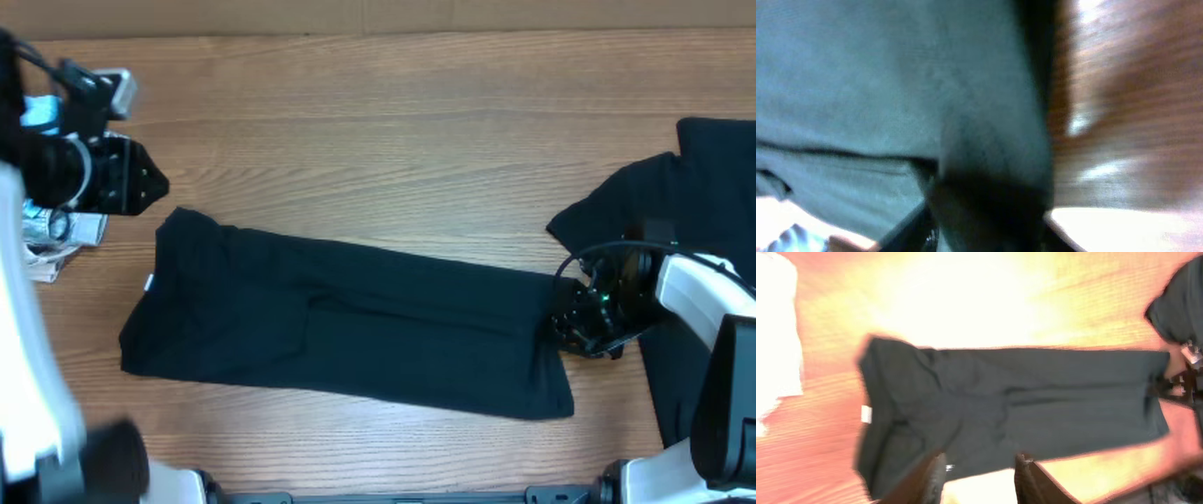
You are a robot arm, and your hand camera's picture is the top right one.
Operator: What's the camera depth reading for the dark fabric at (x=993, y=174)?
A. 5.3cm B. 7.9cm
Robot: B
Operator: Distance, the point at (x=888, y=83) to the dark fabric at (x=993, y=174)?
A. 0.5cm B. 2.4cm C. 5.1cm D. 1.1cm
Robot: C
Operator: Check whether the distance from the camera to the point at (x=1088, y=212) is below 10cm.
A. Yes B. No
Robot: A
Operator: What distance is there between the point at (x=787, y=187) and the point at (x=1088, y=212)?
A. 20.1cm B. 61.8cm C. 35.2cm
Robot: C
